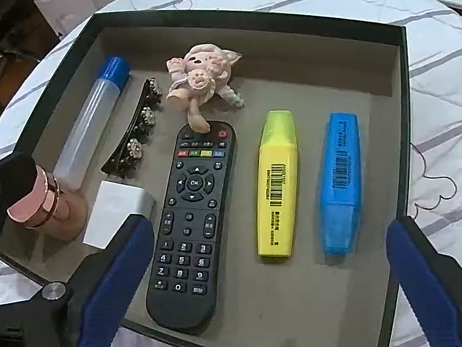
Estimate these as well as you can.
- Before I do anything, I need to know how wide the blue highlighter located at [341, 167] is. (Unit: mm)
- 26mm.
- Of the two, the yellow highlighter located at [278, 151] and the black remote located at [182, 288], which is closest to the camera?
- The black remote.
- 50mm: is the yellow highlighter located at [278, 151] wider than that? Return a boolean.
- False
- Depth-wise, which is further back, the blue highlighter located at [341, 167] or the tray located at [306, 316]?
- The blue highlighter.
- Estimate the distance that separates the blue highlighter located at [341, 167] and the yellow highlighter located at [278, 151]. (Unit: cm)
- 4.3cm.
